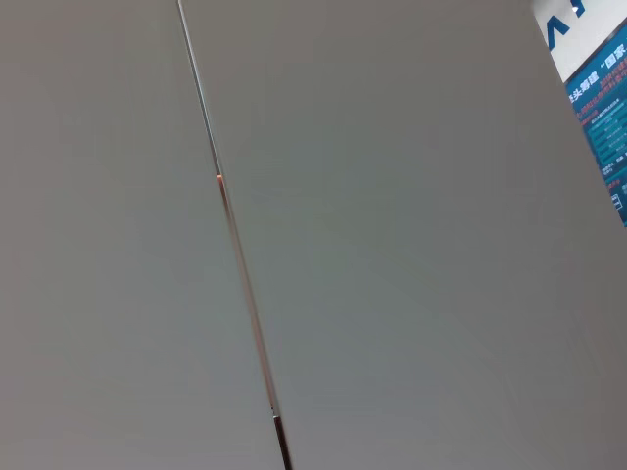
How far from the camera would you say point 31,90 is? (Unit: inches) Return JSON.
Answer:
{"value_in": 21.1}
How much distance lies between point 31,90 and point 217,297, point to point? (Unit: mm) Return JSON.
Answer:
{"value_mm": 249}
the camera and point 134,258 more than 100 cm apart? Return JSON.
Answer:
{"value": false}
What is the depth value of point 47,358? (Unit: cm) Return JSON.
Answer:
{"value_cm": 48.2}
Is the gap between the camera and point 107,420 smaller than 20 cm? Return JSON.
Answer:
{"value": false}
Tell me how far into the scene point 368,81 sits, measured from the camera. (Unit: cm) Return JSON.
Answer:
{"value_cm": 61.8}
